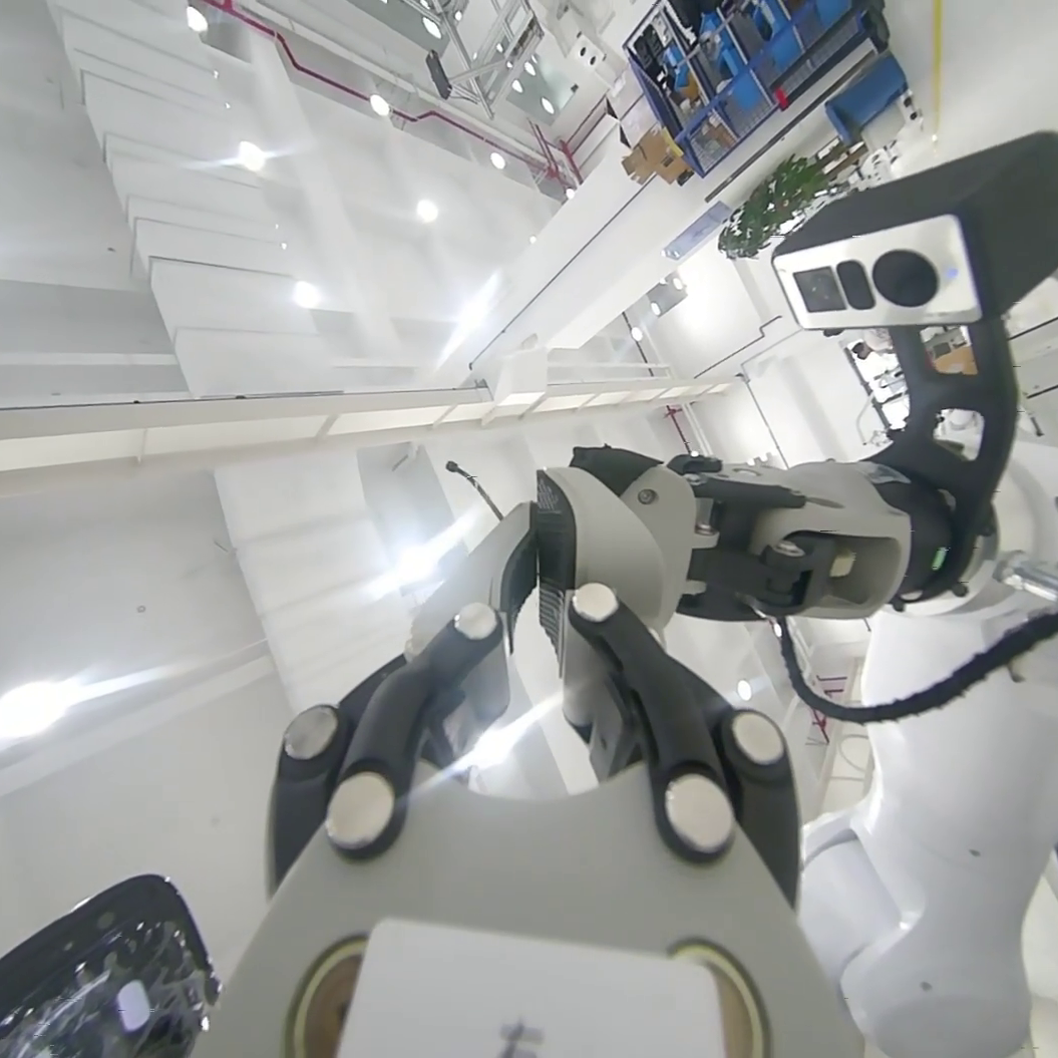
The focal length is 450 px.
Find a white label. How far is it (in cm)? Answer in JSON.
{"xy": [434, 990], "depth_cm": 4.5}
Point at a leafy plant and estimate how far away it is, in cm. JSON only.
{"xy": [800, 181], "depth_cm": 454.0}
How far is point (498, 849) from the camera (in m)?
0.056
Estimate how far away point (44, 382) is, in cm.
334.6
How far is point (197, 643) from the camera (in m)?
3.714
